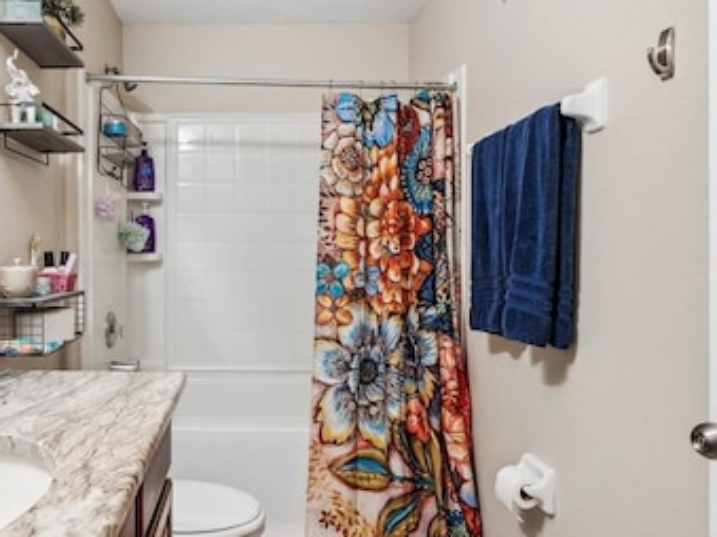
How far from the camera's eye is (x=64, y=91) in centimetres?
181

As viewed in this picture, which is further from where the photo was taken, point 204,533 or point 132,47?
point 132,47

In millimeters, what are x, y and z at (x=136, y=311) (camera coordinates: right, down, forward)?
(-1196, 234, 2722)

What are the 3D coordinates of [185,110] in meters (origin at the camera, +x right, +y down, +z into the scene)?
(-0.94, -0.84, 2.76)

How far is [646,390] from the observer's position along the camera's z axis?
128cm

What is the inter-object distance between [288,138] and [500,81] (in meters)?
1.28

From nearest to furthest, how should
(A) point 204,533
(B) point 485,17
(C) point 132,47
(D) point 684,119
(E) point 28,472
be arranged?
1. (E) point 28,472
2. (D) point 684,119
3. (A) point 204,533
4. (B) point 485,17
5. (C) point 132,47

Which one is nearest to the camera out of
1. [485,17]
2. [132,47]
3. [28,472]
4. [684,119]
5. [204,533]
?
[28,472]

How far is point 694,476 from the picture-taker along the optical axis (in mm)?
1173

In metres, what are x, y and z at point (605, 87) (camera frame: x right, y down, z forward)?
(0.54, -0.41, 1.39)

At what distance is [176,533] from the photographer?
147 centimetres

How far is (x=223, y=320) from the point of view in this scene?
2.83m

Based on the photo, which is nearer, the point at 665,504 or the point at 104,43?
the point at 665,504

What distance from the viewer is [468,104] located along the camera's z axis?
2.16 m

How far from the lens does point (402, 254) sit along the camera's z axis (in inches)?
85.4

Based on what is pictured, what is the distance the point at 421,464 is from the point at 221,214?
1551mm

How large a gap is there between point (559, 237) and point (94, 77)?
1.70 m

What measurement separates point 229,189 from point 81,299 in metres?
1.25

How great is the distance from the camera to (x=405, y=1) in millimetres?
2658

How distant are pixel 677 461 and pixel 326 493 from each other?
1.27 meters

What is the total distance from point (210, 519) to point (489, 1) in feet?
6.34

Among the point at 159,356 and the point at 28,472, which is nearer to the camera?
the point at 28,472

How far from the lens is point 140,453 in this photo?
2.50ft
